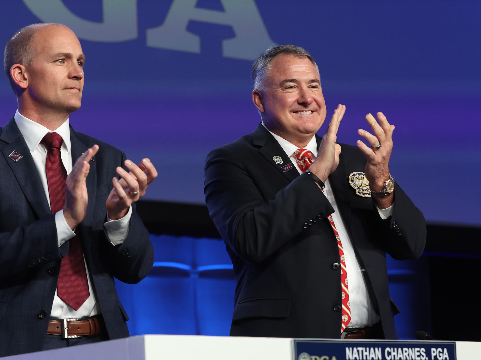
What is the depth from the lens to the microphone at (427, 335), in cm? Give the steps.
Opposite edges: (415, 337), (434, 338)
Actual span parallel to the image plane ≈ 4.6 cm
Span in the image = √((434 - 415)² + (338 - 337)²) = 19 px
Focal length ≈ 2770 px
Distance = focal length · actual span / span in the image = 2770 · 4.6 / 19 = 670.6 cm
